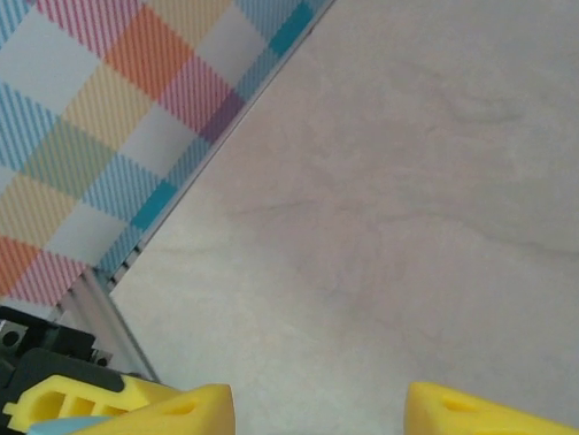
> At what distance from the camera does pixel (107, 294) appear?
65.7cm
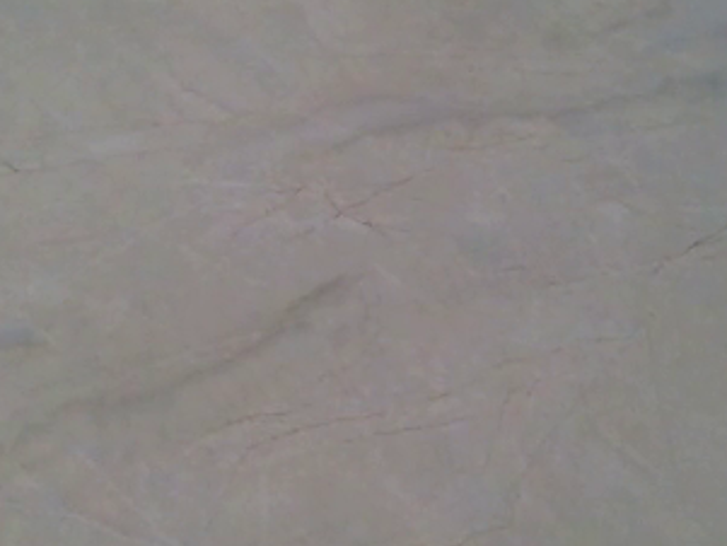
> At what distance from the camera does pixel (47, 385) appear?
19.6cm
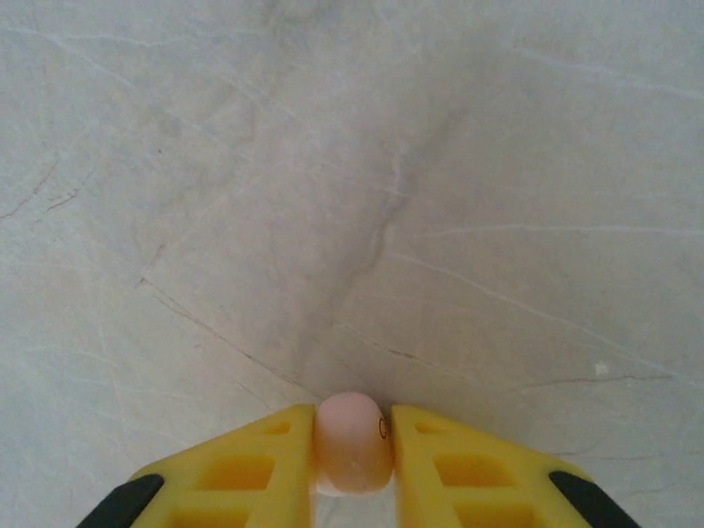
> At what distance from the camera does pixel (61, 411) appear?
12.1cm
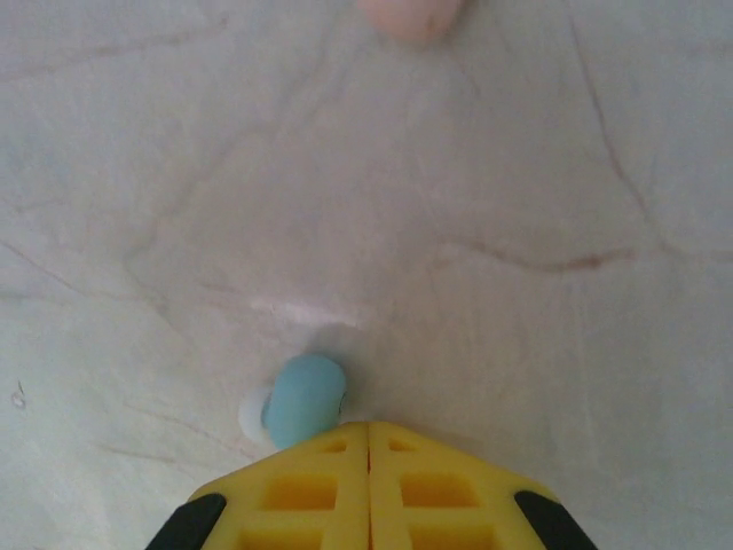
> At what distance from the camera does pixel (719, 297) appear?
6.7cm
